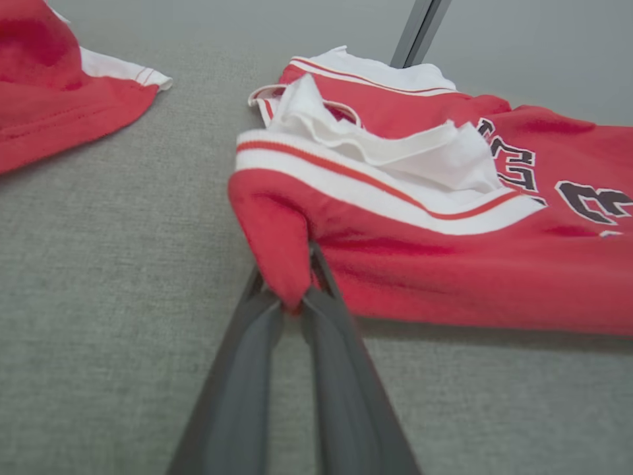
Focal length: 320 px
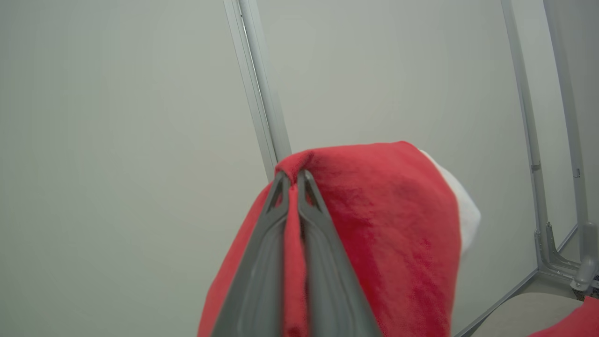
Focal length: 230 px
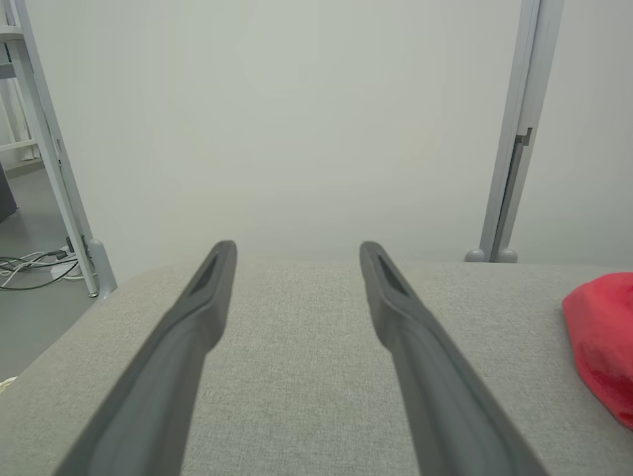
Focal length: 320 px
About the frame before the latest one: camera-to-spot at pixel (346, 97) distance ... 22.7 inches
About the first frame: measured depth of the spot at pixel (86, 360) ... 4.1 inches
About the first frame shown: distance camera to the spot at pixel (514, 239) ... 6.0 inches
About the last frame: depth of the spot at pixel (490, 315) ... 13.0 inches
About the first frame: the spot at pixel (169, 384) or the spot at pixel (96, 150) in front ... The spot at pixel (169, 384)
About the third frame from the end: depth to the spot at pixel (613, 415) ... 5.5 inches
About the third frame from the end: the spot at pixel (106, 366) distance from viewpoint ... 4.1 inches
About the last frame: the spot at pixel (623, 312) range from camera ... 10.3 inches
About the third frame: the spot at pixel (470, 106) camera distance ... 23.8 inches
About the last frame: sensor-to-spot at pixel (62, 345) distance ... 13.1 inches
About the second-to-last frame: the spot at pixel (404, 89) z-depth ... 25.3 inches
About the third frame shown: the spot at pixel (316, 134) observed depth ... 26.1 inches
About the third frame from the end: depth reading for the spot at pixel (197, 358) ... 4.4 inches
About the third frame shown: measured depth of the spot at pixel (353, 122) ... 25.3 inches
